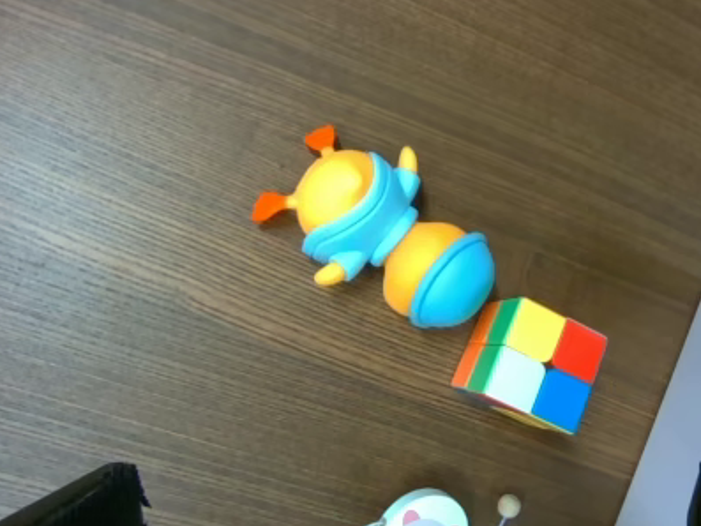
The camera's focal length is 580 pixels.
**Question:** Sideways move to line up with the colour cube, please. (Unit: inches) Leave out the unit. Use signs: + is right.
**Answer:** 2.1

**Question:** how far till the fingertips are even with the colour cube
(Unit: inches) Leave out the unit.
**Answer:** 6.1

